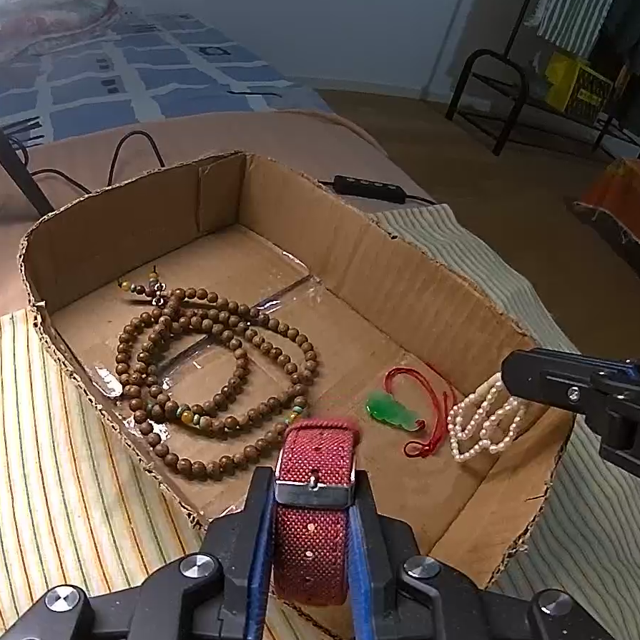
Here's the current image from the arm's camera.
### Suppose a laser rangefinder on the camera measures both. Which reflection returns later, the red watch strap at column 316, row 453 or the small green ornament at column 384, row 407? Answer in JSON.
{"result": "the small green ornament"}

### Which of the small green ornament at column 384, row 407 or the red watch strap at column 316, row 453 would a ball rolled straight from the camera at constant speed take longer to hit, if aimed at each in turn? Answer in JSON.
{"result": "the small green ornament"}

